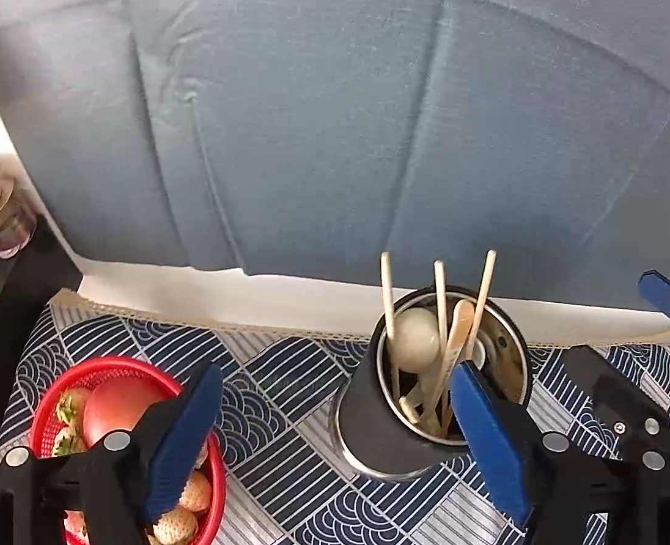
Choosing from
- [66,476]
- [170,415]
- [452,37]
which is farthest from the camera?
[452,37]

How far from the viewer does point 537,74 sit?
0.194 meters

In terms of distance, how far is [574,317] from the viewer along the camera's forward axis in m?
0.422

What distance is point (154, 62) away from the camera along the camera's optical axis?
0.207 metres

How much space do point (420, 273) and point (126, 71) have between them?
332 millimetres

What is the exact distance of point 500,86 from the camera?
20.6 centimetres

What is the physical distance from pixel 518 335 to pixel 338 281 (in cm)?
22.7

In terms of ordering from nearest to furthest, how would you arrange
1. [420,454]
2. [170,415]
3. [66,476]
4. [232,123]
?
[66,476] < [170,415] < [420,454] < [232,123]

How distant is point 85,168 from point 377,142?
0.874 feet

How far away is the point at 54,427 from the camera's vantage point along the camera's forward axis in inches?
9.16

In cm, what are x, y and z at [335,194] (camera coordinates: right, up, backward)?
(0.1, 6.4, -30.2)

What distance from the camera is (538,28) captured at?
0.168 meters

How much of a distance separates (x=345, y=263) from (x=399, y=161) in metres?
0.143

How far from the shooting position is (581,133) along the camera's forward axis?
0.223m

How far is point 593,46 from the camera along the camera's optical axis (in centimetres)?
16.7

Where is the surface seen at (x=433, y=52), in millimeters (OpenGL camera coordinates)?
(59, 132, -194)

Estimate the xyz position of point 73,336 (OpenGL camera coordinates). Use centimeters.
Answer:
(-28.3, -7.0, -33.1)

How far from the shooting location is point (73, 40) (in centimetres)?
18.3

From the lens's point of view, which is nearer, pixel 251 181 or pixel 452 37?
pixel 452 37

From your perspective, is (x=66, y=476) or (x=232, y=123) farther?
(x=232, y=123)

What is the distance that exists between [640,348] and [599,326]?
0.293 feet

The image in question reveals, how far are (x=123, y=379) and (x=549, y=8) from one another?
0.381m

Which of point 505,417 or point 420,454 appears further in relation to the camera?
point 420,454
